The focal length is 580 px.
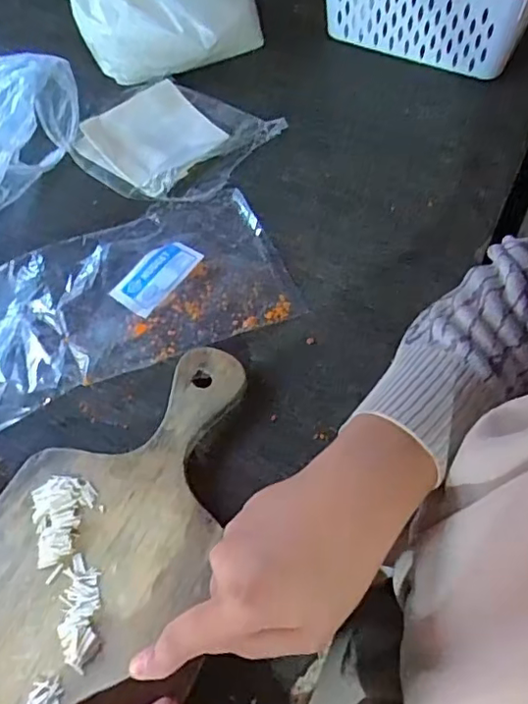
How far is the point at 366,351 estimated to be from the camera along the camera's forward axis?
0.430 metres

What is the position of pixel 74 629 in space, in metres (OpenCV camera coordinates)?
(-0.107, 0.155, 0.335)

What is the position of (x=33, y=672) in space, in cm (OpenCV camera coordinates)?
(-12.5, 17.3, 32.6)

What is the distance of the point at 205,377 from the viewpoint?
40.9cm

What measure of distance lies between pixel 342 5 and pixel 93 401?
0.474 m

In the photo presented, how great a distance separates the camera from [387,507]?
0.950 ft

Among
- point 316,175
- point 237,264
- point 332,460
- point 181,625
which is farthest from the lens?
point 316,175

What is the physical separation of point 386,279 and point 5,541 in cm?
32.4

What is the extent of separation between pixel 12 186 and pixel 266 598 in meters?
0.405

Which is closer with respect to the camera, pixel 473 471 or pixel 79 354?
pixel 473 471

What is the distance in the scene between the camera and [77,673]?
1.066ft

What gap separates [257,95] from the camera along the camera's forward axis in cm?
61.2

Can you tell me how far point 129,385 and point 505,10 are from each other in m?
0.470

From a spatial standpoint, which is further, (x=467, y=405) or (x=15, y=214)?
(x=15, y=214)

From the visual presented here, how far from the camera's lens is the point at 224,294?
0.452 m

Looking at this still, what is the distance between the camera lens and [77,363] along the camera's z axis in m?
0.418

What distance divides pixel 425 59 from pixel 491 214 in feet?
0.686

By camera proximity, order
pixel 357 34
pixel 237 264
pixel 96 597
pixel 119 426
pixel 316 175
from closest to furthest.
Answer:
pixel 96 597, pixel 119 426, pixel 237 264, pixel 316 175, pixel 357 34

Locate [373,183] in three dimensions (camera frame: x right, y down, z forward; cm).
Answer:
(9.7, -15.1, 51.3)

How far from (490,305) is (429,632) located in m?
0.186

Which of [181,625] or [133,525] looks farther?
[133,525]

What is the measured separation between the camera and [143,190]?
19.59 inches

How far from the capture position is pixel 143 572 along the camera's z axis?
348 millimetres
